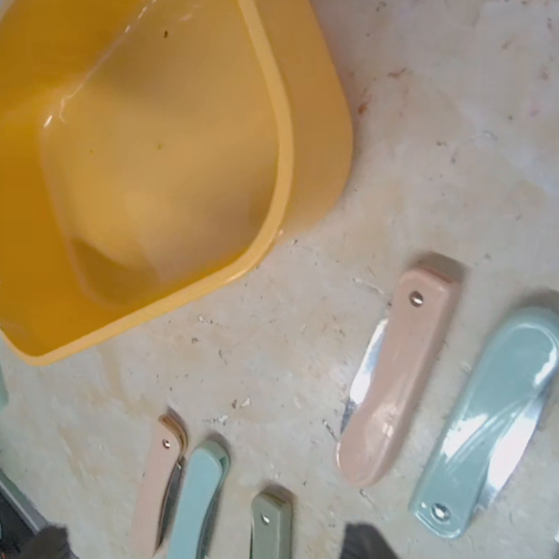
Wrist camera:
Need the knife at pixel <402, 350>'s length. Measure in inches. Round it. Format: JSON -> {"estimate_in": 4}
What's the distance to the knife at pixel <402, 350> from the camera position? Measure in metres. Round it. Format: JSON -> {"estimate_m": 0.22}
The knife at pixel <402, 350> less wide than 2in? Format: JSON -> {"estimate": true}
